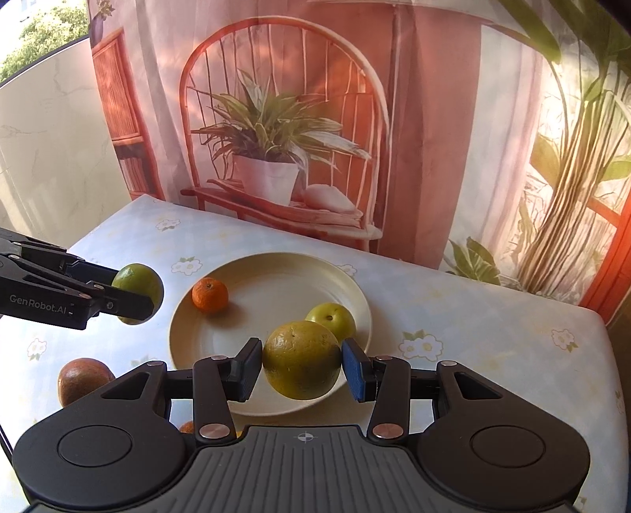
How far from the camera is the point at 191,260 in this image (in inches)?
15.41

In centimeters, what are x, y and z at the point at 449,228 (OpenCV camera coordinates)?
(23.4, -7.8, 42.0)

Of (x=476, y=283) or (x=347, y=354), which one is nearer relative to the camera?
(x=347, y=354)

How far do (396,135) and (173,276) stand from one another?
358mm

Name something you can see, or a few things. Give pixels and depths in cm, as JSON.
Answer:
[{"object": "worktop", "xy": [473, 312], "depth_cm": 29.5}, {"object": "yellow-green fruit", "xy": [302, 359], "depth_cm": 12.5}, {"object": "small green apple-like fruit", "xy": [331, 318], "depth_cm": 24.8}, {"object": "brownish round fruit", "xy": [83, 379], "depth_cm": 19.1}, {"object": "small orange", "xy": [210, 295], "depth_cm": 29.2}]

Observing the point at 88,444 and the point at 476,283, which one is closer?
the point at 88,444

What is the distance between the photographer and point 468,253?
0.428m

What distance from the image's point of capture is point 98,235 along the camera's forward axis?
0.473 meters

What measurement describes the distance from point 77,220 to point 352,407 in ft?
3.748

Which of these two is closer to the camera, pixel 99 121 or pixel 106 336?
pixel 106 336

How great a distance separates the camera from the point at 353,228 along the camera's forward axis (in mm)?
493

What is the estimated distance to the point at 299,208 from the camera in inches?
20.09

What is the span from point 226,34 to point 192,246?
0.350m

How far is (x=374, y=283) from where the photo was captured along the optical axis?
34.0 cm

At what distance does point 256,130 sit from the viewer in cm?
44.9

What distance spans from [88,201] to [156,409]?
113.6 cm

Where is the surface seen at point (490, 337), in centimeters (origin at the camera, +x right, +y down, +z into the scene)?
(20.2, 6.4, 26.5)

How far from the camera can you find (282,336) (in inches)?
5.23
